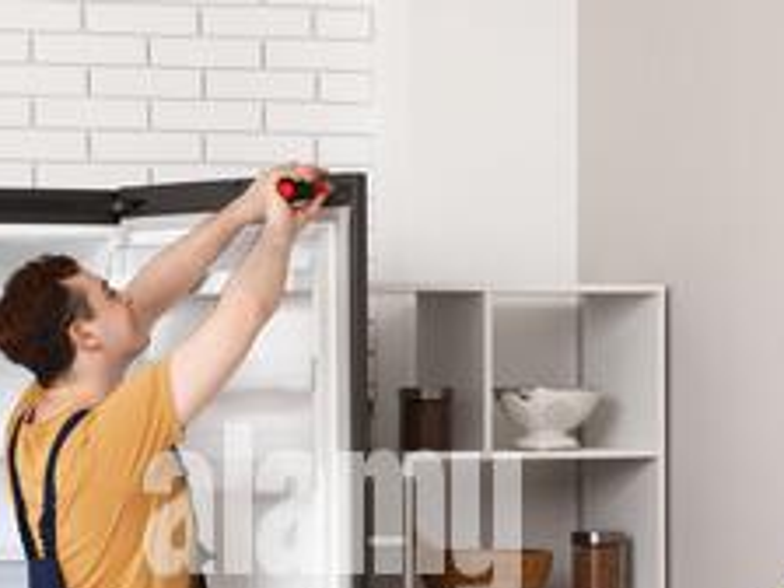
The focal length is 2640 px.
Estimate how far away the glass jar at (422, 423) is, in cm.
579.7
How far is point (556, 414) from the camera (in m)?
5.80
